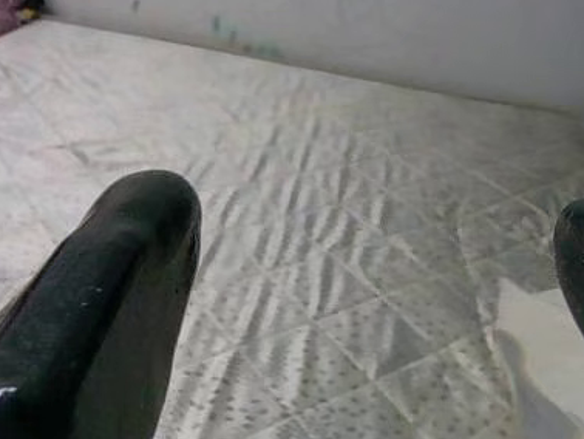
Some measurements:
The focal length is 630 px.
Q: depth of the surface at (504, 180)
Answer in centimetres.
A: About 103.3 centimetres.
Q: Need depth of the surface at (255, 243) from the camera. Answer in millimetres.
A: It's roughly 806 millimetres from the lens.
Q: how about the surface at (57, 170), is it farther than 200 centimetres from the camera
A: Nope
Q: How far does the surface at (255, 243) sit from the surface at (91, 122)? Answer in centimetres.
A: The distance is about 40.3 centimetres.
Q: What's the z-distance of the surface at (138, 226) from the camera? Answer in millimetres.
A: Its depth is about 82 millimetres.
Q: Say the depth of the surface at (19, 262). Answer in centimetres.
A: Its depth is about 72.5 centimetres.
